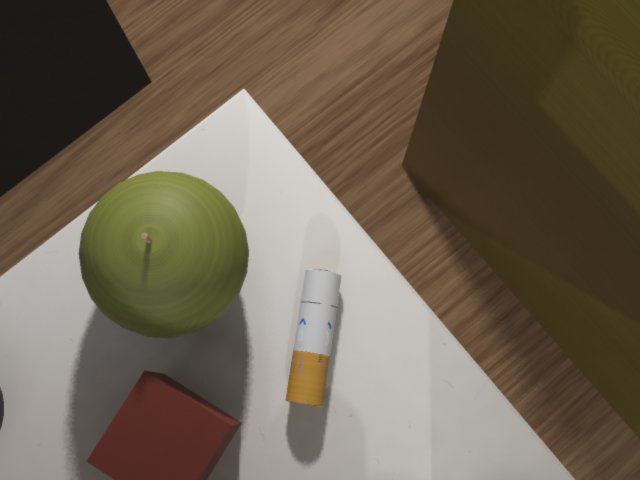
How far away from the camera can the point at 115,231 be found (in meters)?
0.367

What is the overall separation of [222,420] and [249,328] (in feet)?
0.211

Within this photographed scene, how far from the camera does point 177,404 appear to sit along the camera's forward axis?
0.377 meters

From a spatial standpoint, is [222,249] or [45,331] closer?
[222,249]

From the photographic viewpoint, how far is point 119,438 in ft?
1.229

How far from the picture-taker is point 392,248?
104.9cm

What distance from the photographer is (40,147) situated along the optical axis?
40.55 inches

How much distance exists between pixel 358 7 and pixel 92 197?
16.51 inches

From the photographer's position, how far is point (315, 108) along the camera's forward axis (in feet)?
3.552

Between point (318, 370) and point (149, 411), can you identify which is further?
point (318, 370)

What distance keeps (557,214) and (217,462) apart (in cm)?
43.3

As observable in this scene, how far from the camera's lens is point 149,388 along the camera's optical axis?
37.8 cm

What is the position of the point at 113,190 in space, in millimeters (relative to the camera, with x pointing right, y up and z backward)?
(-93, 22, -385)

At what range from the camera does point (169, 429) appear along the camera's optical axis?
14.76 inches

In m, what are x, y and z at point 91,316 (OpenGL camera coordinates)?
(-0.116, -0.039, -0.431)

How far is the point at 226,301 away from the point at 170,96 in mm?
746

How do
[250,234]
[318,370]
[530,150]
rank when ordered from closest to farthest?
[318,370] < [250,234] < [530,150]
